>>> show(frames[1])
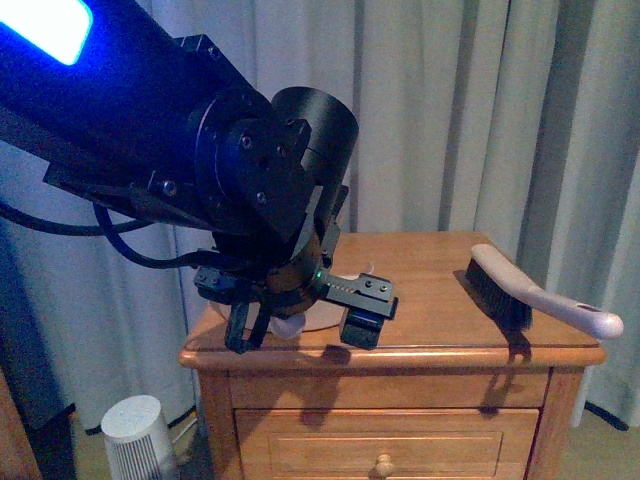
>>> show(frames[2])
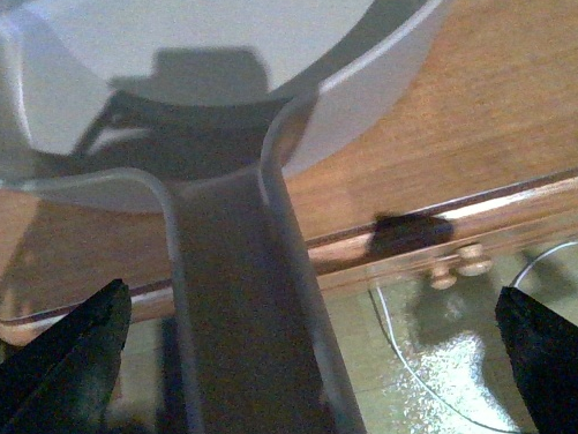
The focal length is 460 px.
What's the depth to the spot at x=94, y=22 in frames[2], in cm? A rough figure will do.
22
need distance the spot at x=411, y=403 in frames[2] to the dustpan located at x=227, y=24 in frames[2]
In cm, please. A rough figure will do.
56
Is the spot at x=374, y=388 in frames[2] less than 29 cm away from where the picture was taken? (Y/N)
N
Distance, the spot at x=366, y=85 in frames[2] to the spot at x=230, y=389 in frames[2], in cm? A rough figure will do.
8
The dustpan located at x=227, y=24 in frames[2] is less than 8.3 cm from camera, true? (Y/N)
N
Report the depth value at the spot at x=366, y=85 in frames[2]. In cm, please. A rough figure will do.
12
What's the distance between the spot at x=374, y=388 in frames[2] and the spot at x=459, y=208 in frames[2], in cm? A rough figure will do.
51
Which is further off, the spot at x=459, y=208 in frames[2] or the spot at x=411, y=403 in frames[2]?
spot at x=411, y=403 in frames[2]
